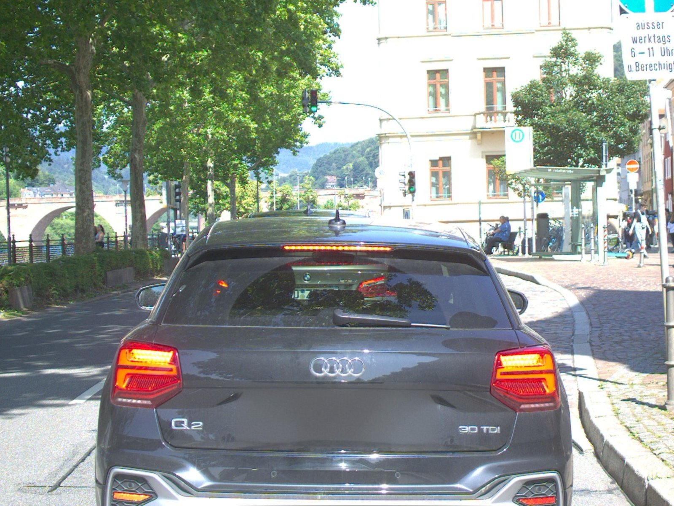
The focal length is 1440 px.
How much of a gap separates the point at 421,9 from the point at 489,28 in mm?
3354

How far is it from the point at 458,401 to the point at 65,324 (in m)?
18.6

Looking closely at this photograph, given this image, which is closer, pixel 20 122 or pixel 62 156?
pixel 20 122

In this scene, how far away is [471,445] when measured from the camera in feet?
16.2

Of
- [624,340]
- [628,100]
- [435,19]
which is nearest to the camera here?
[624,340]

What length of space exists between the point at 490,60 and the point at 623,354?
55084mm

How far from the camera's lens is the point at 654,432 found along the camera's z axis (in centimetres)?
894

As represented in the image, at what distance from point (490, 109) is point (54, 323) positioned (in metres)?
47.0

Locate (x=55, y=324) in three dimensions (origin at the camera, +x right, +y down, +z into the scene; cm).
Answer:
(-451, 114, 2318)

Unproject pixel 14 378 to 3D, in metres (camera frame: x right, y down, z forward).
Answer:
(-3.22, 1.24, 14.47)

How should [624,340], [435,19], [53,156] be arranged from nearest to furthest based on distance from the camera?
[624,340] < [53,156] < [435,19]

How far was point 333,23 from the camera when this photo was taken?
43432 millimetres

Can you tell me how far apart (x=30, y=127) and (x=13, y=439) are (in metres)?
35.9

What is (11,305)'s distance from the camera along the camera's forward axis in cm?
2672

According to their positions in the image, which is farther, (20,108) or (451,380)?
(20,108)

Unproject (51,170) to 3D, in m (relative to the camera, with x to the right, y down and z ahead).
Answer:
(-9.70, -2.79, 49.19)

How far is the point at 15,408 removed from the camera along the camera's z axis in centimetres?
1186

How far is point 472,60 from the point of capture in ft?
225

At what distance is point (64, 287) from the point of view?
100 ft

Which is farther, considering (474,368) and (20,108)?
(20,108)

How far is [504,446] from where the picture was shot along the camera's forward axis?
4934 millimetres

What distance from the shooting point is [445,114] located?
68747 millimetres

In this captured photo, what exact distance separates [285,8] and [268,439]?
3122cm
